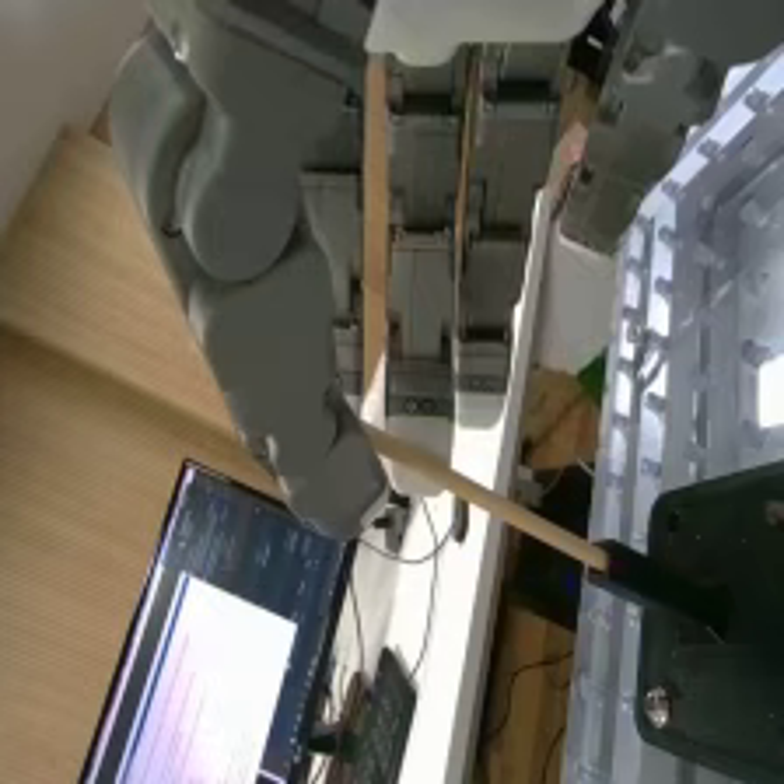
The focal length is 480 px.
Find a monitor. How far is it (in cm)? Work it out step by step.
Pixel: (222, 670)
Endpoints: (134, 621), (324, 681)
Apparent span = √((324 - 134)² + (681 - 621)²) = 199 px
Physical span ≈ 32.5 cm
Distance from the camera = focal length × physical span / apparent span = 480 × 32.5 / 199 = 78.4 cm
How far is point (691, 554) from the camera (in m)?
0.17
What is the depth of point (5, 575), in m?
2.26
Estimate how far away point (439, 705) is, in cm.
51.7
